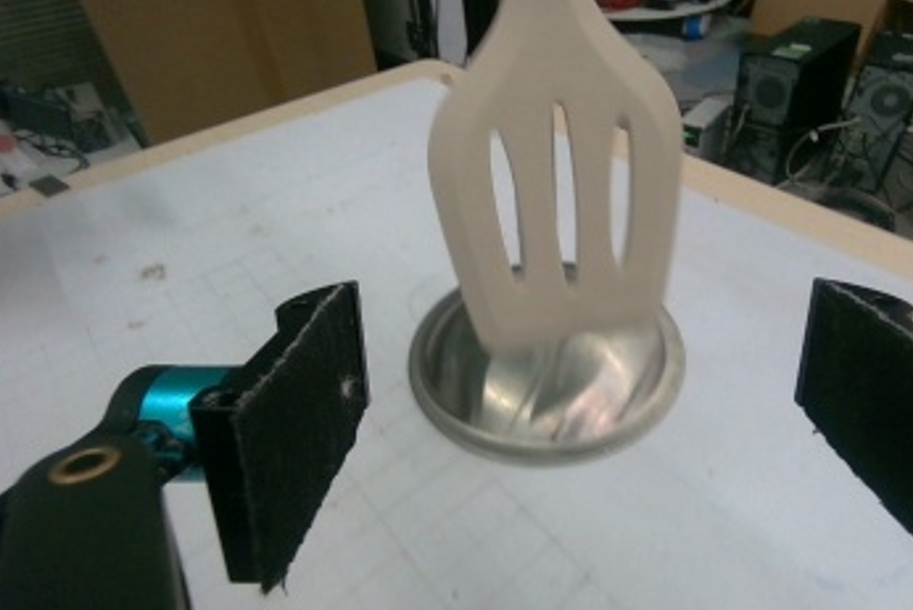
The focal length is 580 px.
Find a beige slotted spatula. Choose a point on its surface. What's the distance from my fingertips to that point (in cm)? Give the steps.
Where the fingertips would meet: pixel (567, 325), depth ≈ 11.2 cm
Beige slotted spatula: pixel (555, 62), depth ≈ 14.8 cm
Ahead = object depth - fingertip depth = 14.8 - 11.2 = 3.6 cm
Right of the fingertips ≈ 0.0 cm
Down from the fingertips ≈ -6.6 cm
Distance = √(ahead² + right² + down²) = √(3.6² + 0.0² + (-6.6)²) = 7.5 cm
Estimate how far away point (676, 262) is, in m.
0.36
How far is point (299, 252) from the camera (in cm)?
39.8
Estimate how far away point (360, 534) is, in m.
0.24
